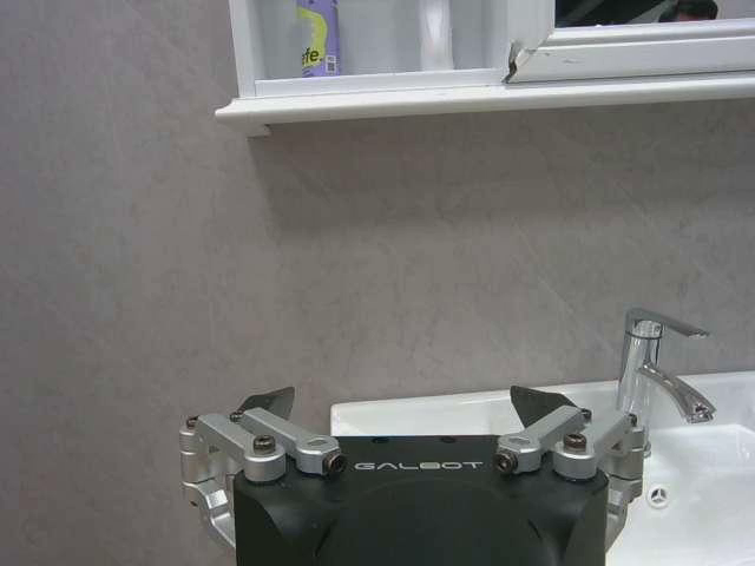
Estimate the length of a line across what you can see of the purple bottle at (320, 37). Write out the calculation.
Actual size: about 3.6 cm
Endpoints: (305, 38), (338, 36)
Size in pixels = sqrt((338 - 305)^2 + (38 - 36)^2) = 33 px
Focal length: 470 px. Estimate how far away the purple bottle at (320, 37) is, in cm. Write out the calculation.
Depth = focal length * actual size / size in pixels = 470 * 3.6 / 33 = 51.3 cm
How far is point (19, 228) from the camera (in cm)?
59.2
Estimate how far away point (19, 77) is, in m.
0.558
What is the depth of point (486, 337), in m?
0.645
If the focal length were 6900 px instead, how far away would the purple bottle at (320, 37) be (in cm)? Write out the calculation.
Depth = focal length * actual size / size in pixels = 6900 * 3.6 / 33 = 752.7 cm
